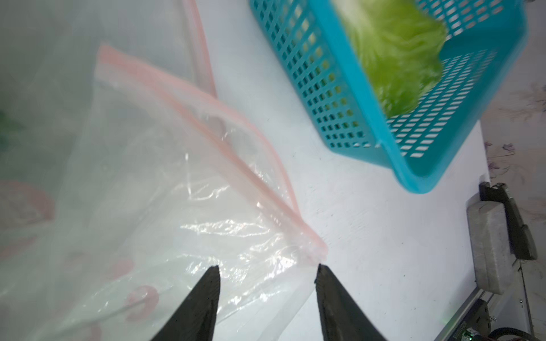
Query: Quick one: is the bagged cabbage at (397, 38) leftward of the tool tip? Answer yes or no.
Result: no
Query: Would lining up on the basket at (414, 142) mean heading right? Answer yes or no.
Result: yes
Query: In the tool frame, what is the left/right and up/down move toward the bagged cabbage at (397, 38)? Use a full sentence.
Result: To center the bagged cabbage at (397, 38) on the tool axis, the gripper moves 111 millimeters right and 107 millimeters up.
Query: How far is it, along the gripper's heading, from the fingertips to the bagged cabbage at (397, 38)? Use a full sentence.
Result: Depth-wise, along the approach, the bagged cabbage at (397, 38) lies in front of the fingers by 134 millimeters.
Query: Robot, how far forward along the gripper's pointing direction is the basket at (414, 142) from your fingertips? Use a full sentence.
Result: Measured along the approach axis, the fingertips are short of the basket at (414, 142) by 123 millimeters.
